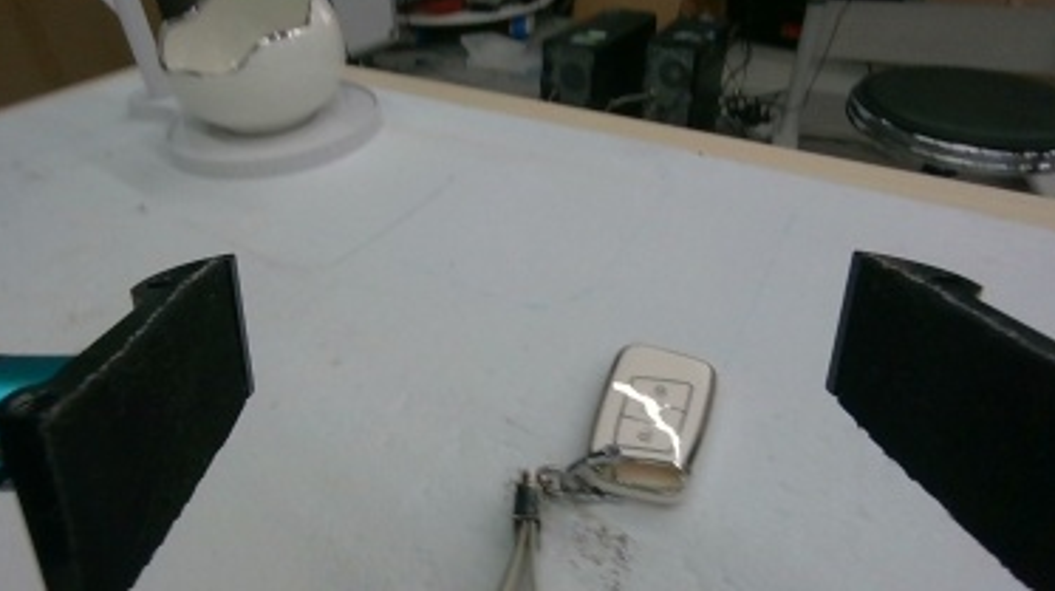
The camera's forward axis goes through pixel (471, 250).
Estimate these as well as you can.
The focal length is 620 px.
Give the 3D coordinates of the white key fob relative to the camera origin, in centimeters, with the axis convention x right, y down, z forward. (6.7, 5.9, 22.3)
